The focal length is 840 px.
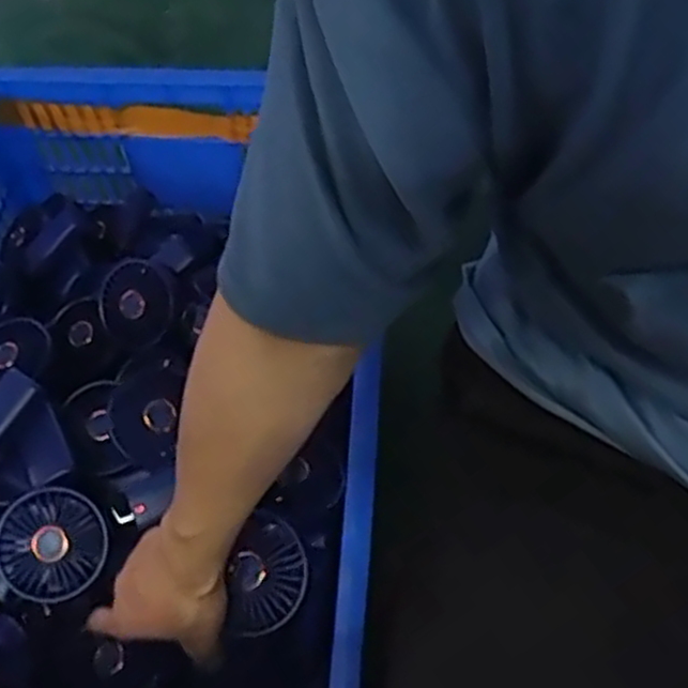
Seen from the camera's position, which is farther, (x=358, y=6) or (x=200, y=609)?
(x=200, y=609)

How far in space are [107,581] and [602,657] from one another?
421 mm

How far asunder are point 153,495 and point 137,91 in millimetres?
462

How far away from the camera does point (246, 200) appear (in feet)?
1.206

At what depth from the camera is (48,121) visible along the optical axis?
954mm

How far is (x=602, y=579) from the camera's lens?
406 mm

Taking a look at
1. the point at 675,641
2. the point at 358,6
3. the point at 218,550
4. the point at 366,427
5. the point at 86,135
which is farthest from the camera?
the point at 86,135

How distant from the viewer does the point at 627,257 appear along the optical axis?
0.337 metres

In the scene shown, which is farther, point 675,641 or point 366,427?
point 366,427

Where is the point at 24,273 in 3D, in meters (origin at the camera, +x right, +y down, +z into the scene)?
(-0.354, -0.078, 0.902)

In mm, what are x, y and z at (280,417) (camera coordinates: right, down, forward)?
(-34, 38, 440)

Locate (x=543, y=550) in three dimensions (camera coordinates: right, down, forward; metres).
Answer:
(0.094, 0.099, 0.415)

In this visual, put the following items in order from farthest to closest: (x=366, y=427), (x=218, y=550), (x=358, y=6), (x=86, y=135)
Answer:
(x=86, y=135)
(x=366, y=427)
(x=218, y=550)
(x=358, y=6)

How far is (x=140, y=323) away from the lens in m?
0.815

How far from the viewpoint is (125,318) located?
81.9 cm

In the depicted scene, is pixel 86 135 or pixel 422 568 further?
pixel 86 135

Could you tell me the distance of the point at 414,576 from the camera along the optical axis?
64.8 centimetres

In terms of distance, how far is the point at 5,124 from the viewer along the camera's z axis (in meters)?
0.970

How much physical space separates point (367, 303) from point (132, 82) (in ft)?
2.070

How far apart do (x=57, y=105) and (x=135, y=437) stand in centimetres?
42.3

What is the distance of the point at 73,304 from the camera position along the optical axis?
2.930 feet

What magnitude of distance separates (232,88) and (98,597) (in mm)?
533

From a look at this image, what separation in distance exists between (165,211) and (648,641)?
81.7cm
